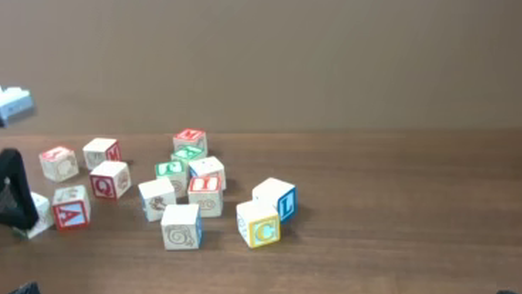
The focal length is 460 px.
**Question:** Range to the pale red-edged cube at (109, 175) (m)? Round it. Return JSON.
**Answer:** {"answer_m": 0.49}

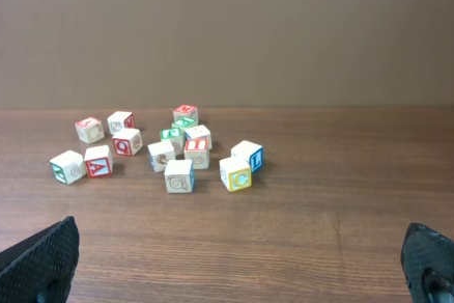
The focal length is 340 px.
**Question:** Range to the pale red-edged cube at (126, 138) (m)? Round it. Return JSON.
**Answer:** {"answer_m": 0.49}

